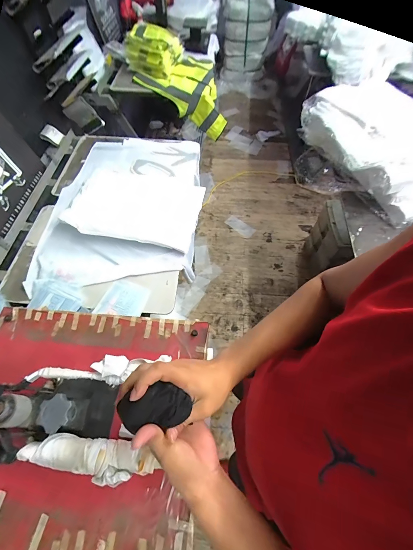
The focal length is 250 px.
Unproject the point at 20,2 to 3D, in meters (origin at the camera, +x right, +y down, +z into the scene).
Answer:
(-0.641, -0.937, 0.866)

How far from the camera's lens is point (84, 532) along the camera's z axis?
0.400m

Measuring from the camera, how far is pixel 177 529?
402mm

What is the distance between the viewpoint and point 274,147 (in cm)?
247.0

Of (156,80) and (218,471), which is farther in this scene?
(156,80)

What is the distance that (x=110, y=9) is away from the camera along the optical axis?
1588 mm

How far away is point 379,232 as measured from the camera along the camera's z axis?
2.929 ft

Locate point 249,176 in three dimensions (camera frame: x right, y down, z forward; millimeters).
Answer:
(376, -873, 2225)

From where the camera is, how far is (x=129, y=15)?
1.688 m

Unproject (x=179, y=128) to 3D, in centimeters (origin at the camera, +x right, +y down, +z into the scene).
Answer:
(-26.8, -142.8, 245.6)

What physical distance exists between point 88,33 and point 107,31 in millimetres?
356

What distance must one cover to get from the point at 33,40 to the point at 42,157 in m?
0.434

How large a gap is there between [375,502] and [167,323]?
0.441 metres

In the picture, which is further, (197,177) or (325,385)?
(197,177)

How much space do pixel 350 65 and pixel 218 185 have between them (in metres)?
1.096

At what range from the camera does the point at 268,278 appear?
1688 millimetres

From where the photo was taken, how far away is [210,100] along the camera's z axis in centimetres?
143.1

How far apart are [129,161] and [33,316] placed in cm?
78.2

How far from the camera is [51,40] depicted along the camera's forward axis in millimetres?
1020

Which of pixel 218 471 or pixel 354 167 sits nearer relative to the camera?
pixel 218 471

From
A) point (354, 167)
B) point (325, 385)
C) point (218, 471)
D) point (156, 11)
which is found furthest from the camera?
point (156, 11)

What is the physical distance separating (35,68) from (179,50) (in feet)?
2.682

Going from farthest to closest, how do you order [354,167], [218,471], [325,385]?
1. [354,167]
2. [218,471]
3. [325,385]
